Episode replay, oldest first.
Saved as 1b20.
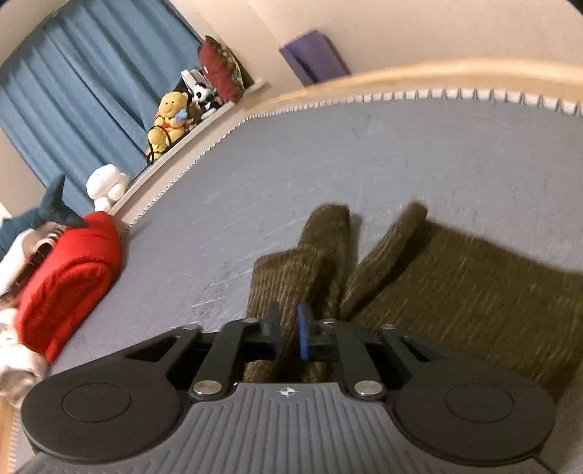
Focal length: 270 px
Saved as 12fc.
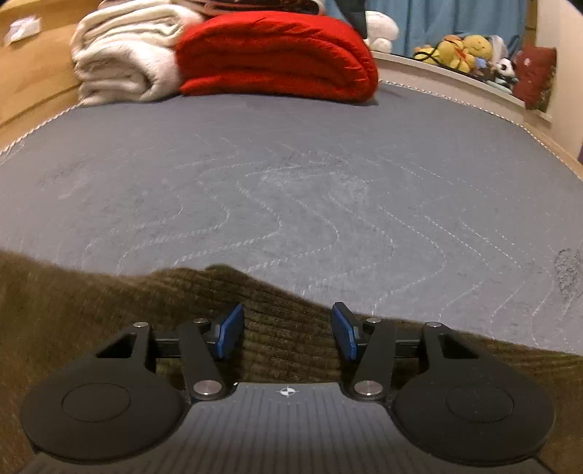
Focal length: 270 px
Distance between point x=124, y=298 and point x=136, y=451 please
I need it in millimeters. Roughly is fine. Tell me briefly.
Just about 123 millimetres.
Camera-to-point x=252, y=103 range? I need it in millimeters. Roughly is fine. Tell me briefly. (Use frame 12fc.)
Around 606 millimetres.
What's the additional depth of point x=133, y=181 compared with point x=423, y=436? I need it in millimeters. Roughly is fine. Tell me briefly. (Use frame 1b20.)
Approximately 1346 millimetres.
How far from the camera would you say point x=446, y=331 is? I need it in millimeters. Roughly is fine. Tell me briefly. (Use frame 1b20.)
Close to 169 millimetres.
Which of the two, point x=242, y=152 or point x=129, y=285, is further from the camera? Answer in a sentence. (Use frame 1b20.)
I think point x=242, y=152.
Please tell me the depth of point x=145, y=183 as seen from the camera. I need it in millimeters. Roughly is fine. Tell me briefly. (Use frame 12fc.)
Roughly 307 millimetres.
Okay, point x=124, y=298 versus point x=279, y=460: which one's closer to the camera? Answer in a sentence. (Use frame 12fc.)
Pretty sure it's point x=279, y=460.
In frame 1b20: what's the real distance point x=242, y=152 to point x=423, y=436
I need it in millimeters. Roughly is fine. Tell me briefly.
Estimated: 897 millimetres.
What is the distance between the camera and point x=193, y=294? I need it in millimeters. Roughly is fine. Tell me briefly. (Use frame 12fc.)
Approximately 141 millimetres.
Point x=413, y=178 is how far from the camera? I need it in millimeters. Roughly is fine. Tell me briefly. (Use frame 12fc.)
Maybe 337 millimetres.
